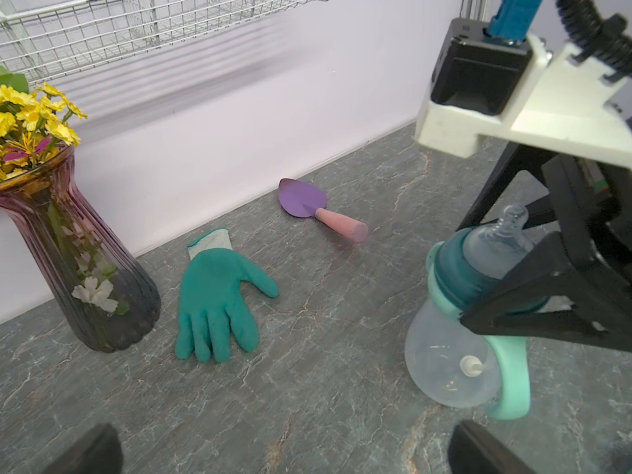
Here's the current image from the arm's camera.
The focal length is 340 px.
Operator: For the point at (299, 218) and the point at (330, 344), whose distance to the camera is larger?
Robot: It would be the point at (299, 218).
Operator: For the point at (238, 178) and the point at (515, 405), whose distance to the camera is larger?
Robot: It would be the point at (238, 178).
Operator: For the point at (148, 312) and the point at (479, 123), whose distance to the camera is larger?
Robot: It would be the point at (148, 312).
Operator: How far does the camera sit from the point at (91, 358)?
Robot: 0.366 m.
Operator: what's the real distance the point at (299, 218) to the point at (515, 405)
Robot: Best guess: 0.369 m.
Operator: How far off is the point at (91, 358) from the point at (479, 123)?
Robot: Around 0.437 m, point to point.
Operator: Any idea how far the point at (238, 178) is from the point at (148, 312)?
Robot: Somewhere around 0.285 m.
